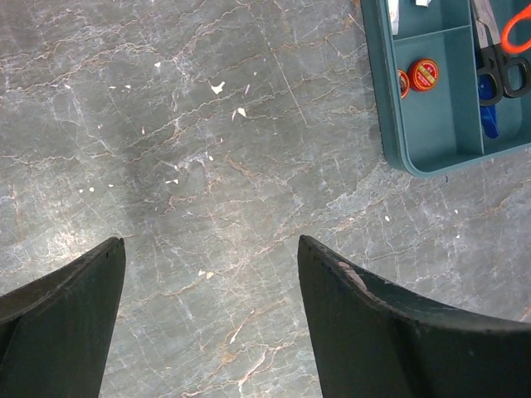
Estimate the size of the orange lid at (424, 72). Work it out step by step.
Actual size ≈ 2.5 cm
Endpoints: (424, 59), (424, 90)
Size in the image = 90 - 59 = 31 px
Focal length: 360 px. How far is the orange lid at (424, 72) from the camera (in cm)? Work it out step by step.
Depth = focal length * actual size / size in the image = 360 * 2.5 / 31 = 29.0 cm
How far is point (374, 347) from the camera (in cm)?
7.7
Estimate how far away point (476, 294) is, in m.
0.344
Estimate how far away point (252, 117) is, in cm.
27.5
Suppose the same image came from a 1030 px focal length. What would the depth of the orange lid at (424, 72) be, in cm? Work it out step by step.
Depth = focal length * actual size / size in the image = 1030 * 2.5 / 31 = 83.1 cm
